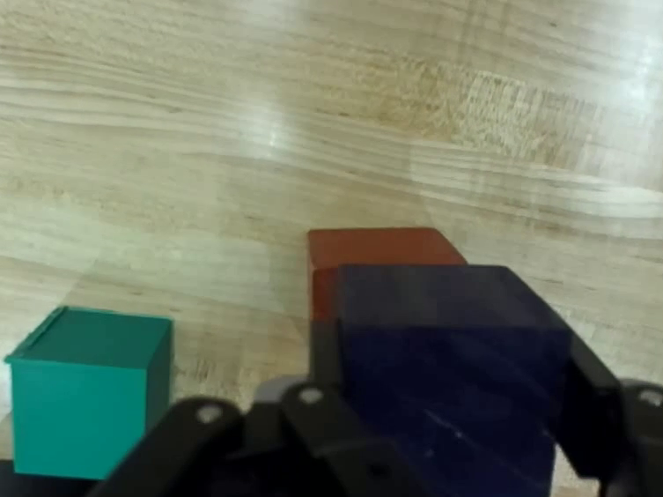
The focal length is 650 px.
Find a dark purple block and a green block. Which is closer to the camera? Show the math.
Dark purple block: at (456, 396), depth ~ 14.1 cm
Green block: at (78, 413), depth ~ 21.4 cm
Depths: 14.1 < 21.4
Answer: dark purple block
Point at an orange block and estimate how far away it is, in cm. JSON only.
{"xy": [378, 247], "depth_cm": 22.4}
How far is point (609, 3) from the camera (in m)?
0.222
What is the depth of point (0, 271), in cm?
24.6
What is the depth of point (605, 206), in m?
0.244
